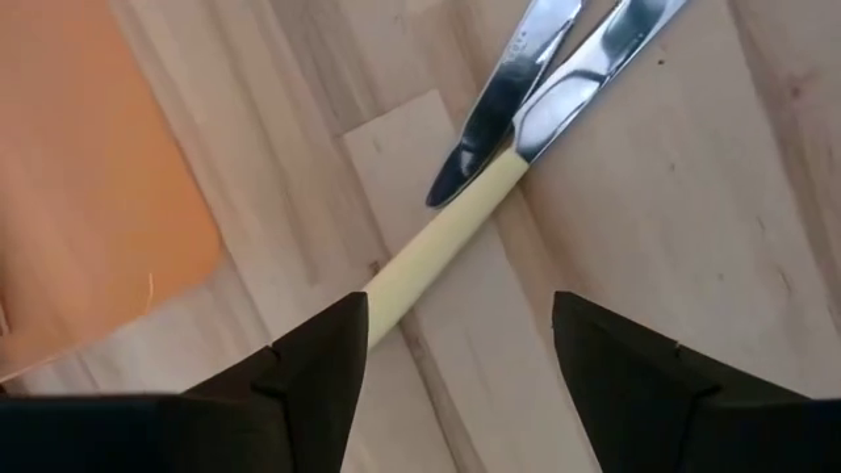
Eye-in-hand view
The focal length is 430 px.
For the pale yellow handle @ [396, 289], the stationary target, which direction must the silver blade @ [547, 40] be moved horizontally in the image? left
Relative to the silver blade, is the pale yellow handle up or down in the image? down
